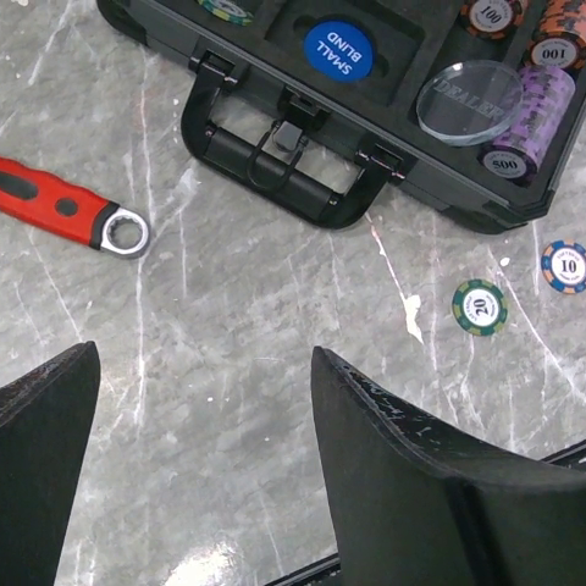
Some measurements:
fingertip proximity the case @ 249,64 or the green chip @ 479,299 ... the case
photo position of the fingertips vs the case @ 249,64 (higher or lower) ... lower
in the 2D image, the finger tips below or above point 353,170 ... below
